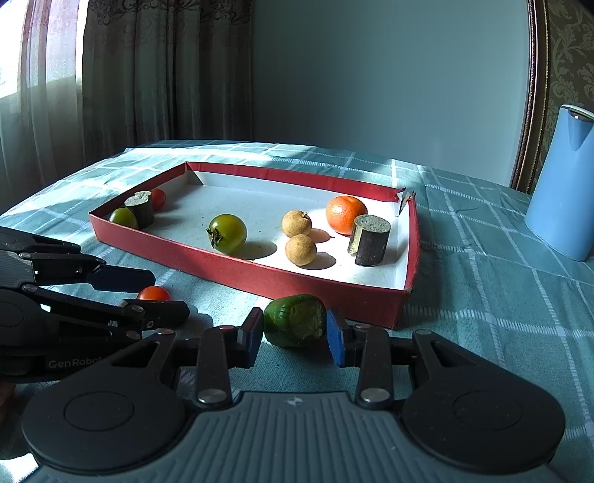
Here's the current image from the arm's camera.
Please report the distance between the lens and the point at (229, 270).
Estimated at 19.5 cm.
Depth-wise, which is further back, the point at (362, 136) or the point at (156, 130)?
The point at (362, 136) is farther.
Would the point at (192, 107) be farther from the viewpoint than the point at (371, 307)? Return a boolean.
True
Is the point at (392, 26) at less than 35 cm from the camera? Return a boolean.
False
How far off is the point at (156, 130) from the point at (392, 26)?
Straight line: 100.4 cm.
